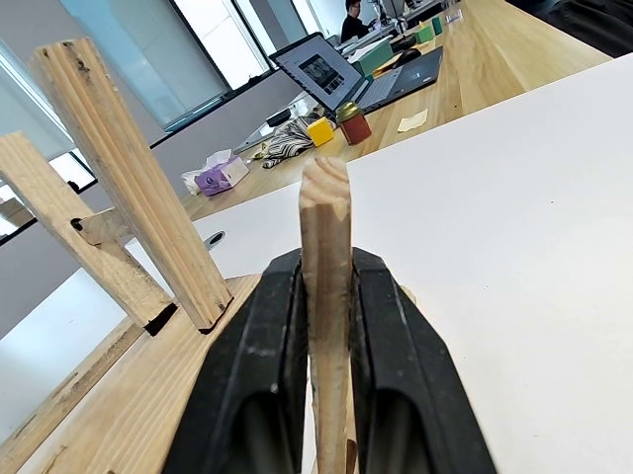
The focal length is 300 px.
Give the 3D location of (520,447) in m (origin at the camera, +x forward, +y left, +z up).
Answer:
(0.129, -0.085, -0.087)

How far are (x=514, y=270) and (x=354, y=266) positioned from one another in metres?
0.16

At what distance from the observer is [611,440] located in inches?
4.54

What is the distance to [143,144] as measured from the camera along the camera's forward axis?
20.9 centimetres

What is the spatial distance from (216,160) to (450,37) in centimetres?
80.7

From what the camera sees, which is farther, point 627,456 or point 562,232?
point 562,232

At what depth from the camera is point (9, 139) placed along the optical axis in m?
0.26

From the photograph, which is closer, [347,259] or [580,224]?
[347,259]

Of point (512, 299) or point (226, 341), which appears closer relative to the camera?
point (226, 341)

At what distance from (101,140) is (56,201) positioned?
0.14m

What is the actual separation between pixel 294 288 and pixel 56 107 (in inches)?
7.90

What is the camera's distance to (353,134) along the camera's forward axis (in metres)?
0.57

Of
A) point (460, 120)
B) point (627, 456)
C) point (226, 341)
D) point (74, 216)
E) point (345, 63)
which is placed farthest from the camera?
point (345, 63)

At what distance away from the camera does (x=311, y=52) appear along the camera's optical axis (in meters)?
0.89

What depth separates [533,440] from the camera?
0.13 metres

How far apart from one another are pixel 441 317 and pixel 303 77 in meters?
0.79

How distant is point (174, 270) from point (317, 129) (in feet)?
1.86

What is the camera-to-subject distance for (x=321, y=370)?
0.303ft

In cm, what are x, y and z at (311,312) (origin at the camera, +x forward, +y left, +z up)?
(8.2, 0.3, -1.8)

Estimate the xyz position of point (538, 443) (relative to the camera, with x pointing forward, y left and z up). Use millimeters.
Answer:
(127, -92, -84)

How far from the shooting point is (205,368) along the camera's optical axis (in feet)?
0.20

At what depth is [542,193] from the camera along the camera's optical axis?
23.4cm

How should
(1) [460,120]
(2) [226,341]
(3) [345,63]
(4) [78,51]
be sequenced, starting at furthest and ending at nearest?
(3) [345,63]
(1) [460,120]
(4) [78,51]
(2) [226,341]
